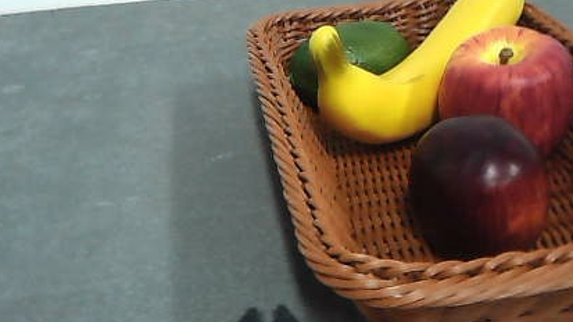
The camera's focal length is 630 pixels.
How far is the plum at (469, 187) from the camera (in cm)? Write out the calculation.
True size ≈ 5.8 cm
Edges: (408, 187), (547, 187)
Size in pixels = 547 - 408 = 139 px
Distance from the camera = focal length * true size / size in pixels = 630 * 5.8 / 139 = 26.3 cm
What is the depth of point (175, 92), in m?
0.493
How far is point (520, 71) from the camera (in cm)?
31.7
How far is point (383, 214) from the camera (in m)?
0.331
